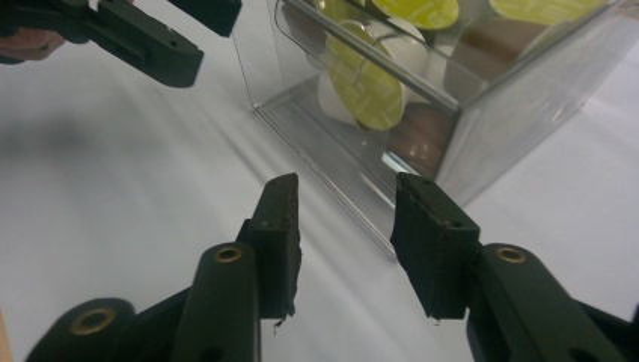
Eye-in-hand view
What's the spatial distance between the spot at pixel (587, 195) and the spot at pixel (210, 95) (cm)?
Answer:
About 26.9 centimetres.
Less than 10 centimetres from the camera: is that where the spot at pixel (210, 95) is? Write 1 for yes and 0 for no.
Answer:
0
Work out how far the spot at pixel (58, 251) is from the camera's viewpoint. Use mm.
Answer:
About 191 millimetres.
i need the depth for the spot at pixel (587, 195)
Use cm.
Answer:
About 19.6 centimetres.
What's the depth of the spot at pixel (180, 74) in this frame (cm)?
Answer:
About 14.4 centimetres.
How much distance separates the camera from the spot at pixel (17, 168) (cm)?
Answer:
About 22.9 centimetres.
